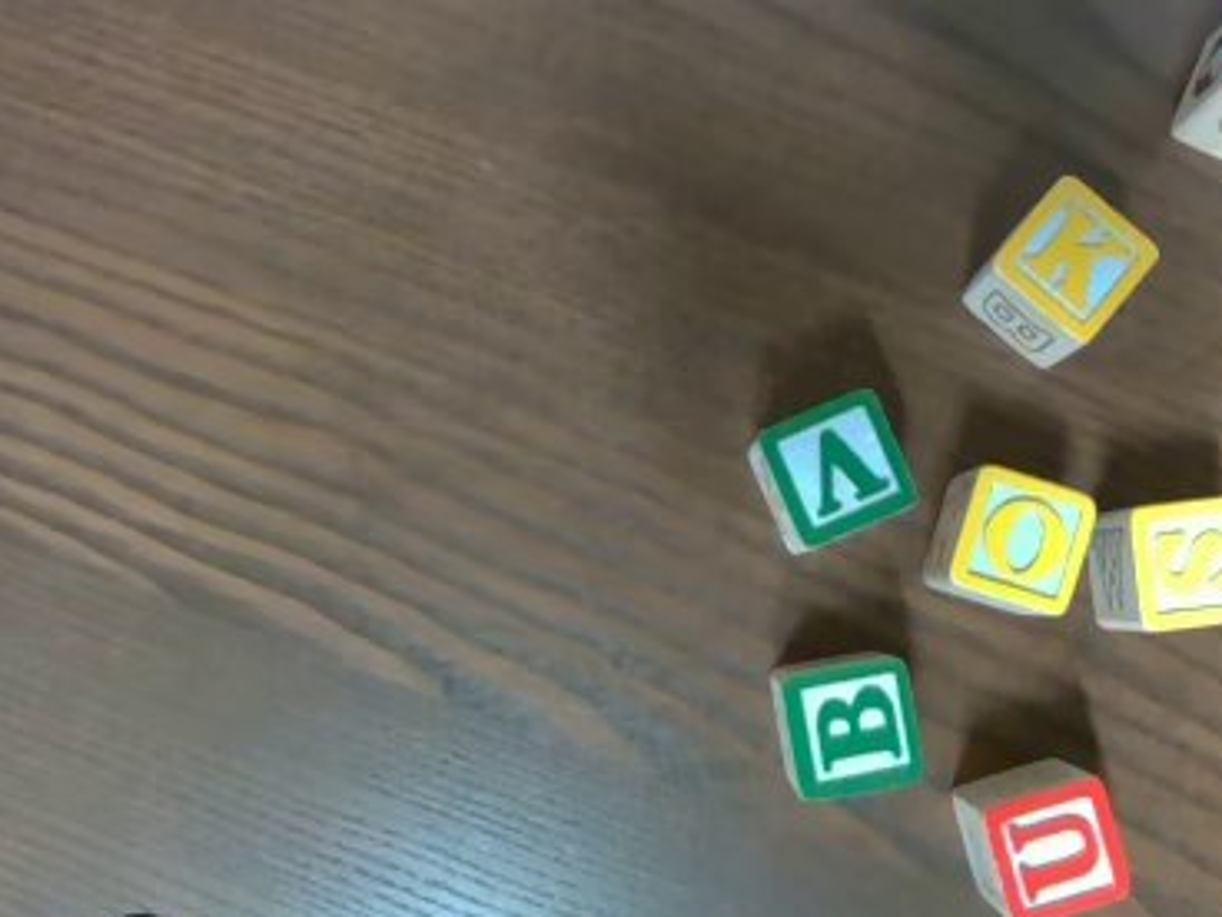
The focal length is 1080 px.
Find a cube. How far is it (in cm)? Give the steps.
Pixel: (1067, 267)
Endpoints: (1013, 235), (1109, 317)
Apparent size = sqrt((1109 - 1013)^2 + (317 - 235)^2) = 126 px
Real size: about 3.0 cm
Distance from the camera = focal length * real size / apparent size = 1080 * 3.0 / 126 = 25.7 cm
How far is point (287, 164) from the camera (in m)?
0.28
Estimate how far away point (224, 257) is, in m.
0.28
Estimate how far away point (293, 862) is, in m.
0.28
